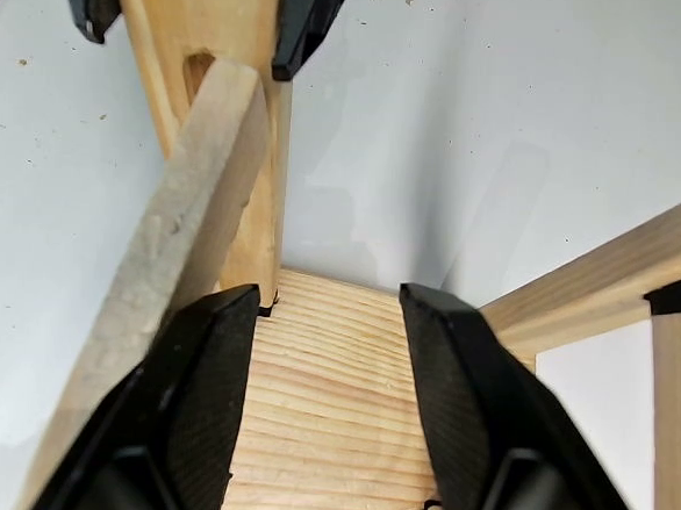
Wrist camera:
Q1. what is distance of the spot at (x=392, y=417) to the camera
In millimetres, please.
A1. 179 millimetres.

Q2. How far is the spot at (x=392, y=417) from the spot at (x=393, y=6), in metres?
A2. 0.320 metres.

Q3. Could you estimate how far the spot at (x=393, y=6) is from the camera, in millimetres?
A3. 307 millimetres.

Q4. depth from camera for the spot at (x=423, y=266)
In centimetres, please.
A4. 23.7 centimetres.

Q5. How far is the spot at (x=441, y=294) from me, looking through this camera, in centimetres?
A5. 9.3 centimetres.

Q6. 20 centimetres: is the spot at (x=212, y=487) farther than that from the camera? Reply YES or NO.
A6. NO.

